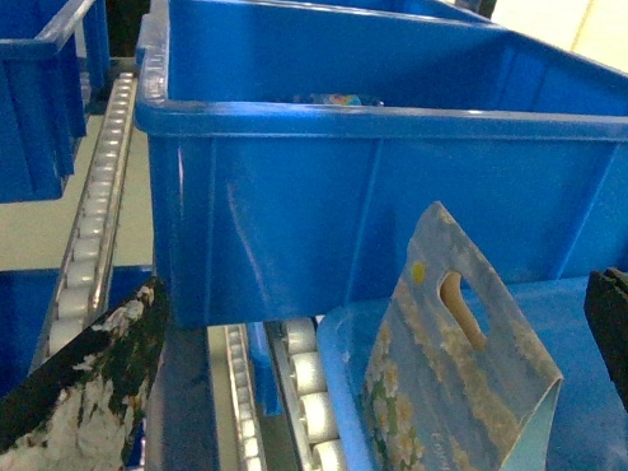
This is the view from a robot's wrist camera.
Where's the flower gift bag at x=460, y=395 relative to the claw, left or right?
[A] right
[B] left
A
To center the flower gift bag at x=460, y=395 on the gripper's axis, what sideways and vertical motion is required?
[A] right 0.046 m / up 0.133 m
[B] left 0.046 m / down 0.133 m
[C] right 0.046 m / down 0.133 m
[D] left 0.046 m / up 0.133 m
C
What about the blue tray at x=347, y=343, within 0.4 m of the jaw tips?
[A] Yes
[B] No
A
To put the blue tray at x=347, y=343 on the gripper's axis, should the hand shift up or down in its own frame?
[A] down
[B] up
A
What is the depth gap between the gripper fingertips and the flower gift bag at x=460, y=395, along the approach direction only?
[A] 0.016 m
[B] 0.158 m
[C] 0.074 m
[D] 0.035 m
C
